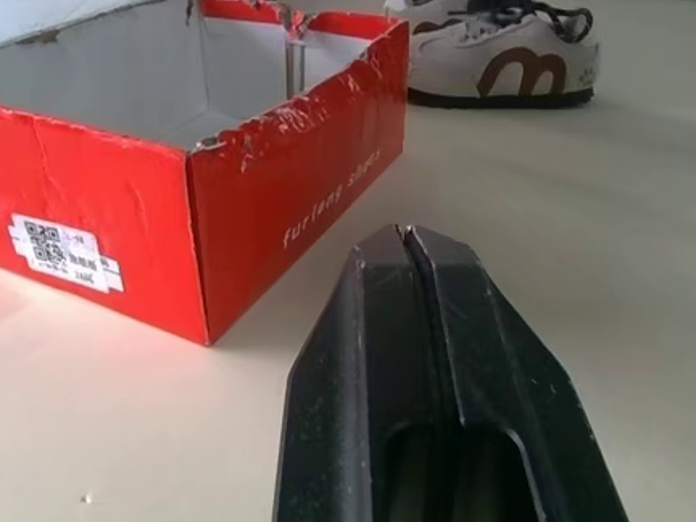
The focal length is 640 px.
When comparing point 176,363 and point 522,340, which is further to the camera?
point 176,363

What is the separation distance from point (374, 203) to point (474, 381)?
24.6cm

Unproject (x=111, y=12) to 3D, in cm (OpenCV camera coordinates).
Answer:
(-12.2, -12.8, 31.6)

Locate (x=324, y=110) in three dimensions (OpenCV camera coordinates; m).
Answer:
(-0.009, -0.060, 0.249)

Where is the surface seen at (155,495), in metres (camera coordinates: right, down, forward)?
(-0.053, 0.065, 0.178)

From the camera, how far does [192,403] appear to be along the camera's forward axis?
0.672ft

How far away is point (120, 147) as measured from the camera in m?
0.193

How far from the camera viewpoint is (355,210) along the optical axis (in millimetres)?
297

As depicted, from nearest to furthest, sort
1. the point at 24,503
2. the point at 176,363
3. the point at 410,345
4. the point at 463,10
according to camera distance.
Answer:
the point at 410,345 < the point at 24,503 < the point at 176,363 < the point at 463,10

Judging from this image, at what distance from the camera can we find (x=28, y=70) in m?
0.284

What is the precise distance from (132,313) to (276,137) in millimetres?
84

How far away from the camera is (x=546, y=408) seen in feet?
0.209

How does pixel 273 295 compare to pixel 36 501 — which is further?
pixel 273 295

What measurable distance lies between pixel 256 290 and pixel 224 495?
8.4 centimetres

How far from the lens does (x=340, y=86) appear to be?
25.3cm

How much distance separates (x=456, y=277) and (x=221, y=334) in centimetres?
16.5

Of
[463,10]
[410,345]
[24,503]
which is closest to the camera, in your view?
[410,345]

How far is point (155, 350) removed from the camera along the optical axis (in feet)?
0.735

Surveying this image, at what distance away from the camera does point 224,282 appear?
0.221m

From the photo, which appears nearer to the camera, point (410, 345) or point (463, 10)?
point (410, 345)

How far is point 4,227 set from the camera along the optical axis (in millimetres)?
241

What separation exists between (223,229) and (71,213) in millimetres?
56

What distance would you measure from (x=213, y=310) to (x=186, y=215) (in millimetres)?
40
